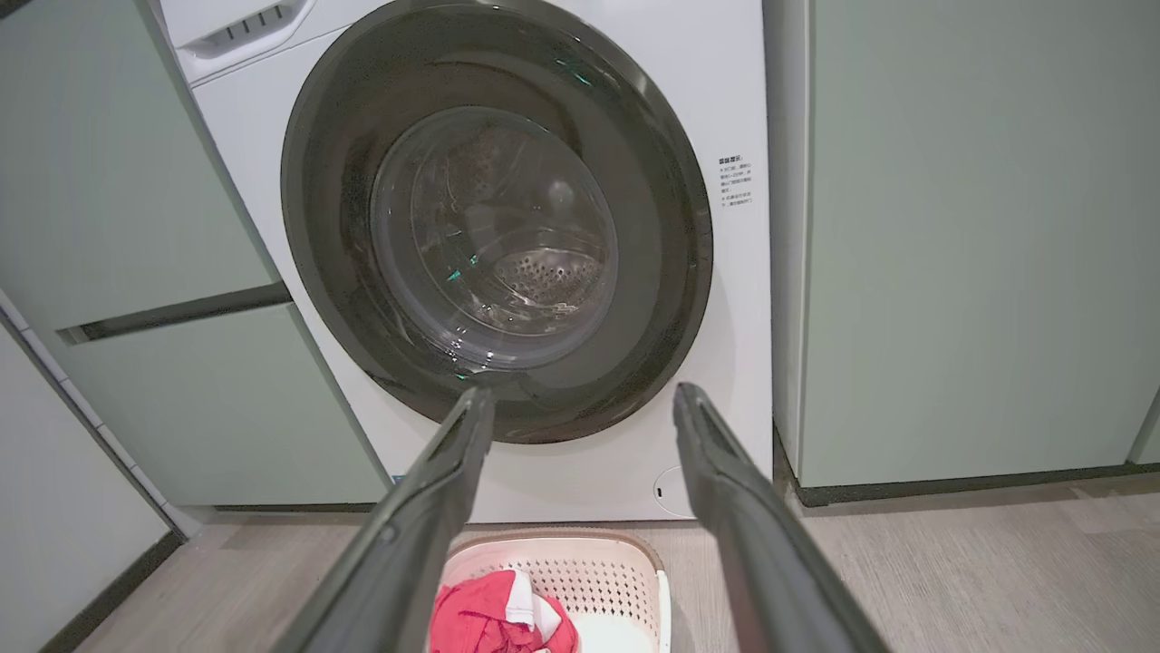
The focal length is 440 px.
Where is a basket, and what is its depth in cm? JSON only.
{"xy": [594, 568], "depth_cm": 55.7}
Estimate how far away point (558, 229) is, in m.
0.52
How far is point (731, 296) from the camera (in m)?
0.50
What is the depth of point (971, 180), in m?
0.41
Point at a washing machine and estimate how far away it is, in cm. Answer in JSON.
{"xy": [493, 155], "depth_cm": 48.7}
